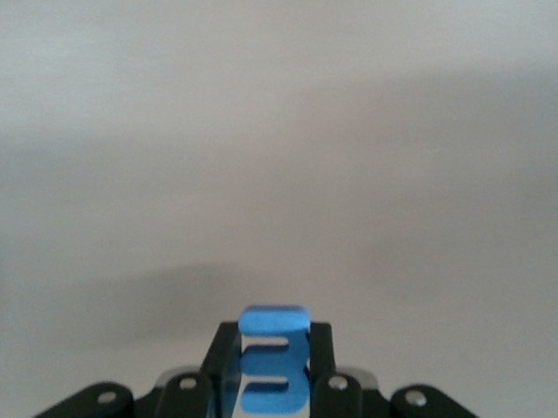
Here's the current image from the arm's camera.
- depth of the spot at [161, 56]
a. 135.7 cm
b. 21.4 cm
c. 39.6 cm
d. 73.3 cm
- b
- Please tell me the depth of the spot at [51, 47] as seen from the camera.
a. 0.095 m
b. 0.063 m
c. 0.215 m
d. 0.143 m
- c
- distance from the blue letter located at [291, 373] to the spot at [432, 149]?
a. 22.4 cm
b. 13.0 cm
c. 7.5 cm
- b
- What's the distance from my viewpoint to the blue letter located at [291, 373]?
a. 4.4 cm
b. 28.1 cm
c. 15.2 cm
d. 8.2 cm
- c
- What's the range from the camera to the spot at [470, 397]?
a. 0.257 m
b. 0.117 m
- a
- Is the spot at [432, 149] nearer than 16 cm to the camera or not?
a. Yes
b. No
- b
